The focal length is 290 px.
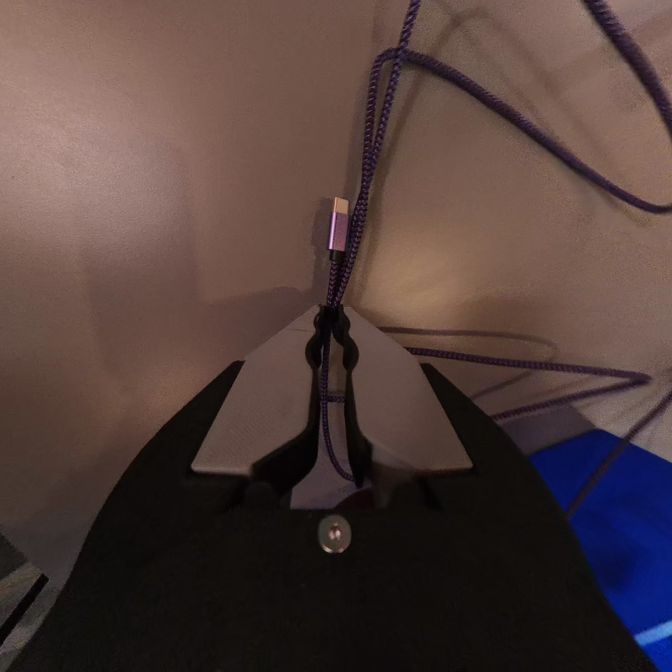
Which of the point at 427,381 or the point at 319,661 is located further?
the point at 427,381

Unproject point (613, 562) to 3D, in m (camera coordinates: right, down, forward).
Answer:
(0.132, 0.108, 0.138)

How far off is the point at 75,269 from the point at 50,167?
45mm

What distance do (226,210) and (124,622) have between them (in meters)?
0.149

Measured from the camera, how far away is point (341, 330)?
0.412 ft

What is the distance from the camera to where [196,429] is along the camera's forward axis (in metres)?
0.072

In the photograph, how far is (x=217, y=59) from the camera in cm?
12.6

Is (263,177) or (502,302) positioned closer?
(263,177)

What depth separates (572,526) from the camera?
0.159 metres

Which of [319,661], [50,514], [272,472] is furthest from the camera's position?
[50,514]

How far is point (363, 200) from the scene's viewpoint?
0.137 meters

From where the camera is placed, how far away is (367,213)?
0.153 m

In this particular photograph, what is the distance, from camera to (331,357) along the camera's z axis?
0.174 m

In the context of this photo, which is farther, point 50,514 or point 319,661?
point 50,514

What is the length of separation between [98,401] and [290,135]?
17.9cm

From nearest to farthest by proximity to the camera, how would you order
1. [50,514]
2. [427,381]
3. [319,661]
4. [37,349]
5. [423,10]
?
[319,661] → [427,381] → [423,10] → [37,349] → [50,514]

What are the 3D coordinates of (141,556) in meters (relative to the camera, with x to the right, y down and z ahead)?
(-0.034, 0.038, 0.049)

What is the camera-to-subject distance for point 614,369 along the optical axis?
0.202 meters

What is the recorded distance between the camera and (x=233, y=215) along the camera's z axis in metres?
0.145

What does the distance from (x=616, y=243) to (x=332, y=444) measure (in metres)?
0.214

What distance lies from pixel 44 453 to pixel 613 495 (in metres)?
0.333

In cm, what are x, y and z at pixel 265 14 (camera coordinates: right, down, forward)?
(-3.1, -13.8, 12.3)

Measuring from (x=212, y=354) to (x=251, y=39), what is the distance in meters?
0.149
